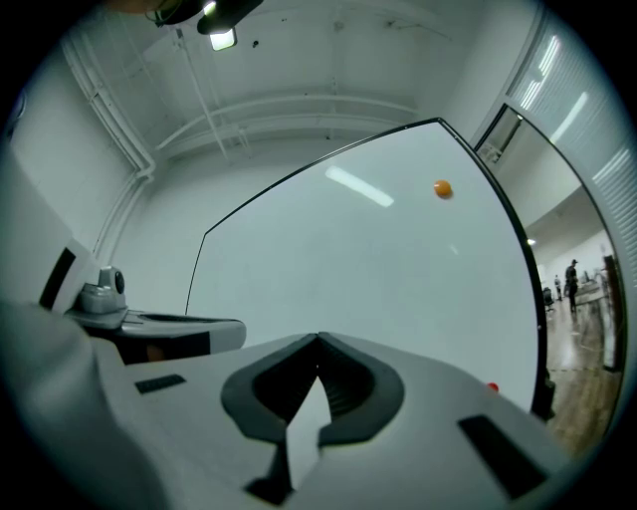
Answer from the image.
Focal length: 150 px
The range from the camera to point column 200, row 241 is 1.175 metres.
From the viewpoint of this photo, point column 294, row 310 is 0.276 metres away.
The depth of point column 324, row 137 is 1.859 metres.
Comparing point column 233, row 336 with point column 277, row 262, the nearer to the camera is point column 233, row 336.
